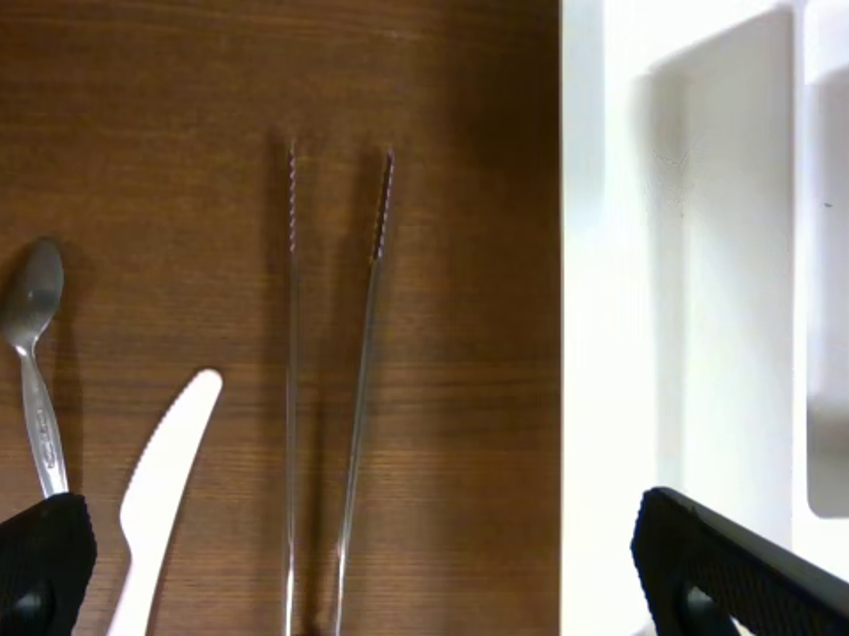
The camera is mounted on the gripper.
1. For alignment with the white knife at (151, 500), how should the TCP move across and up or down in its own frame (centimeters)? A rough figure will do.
9 centimeters to the left and 10 centimeters down.
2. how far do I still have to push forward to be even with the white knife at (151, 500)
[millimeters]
About 109 millimeters.
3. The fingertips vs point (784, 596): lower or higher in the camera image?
Higher.
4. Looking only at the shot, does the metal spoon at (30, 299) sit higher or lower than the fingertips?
Higher.
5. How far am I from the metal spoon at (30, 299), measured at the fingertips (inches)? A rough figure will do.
About 8 inches.
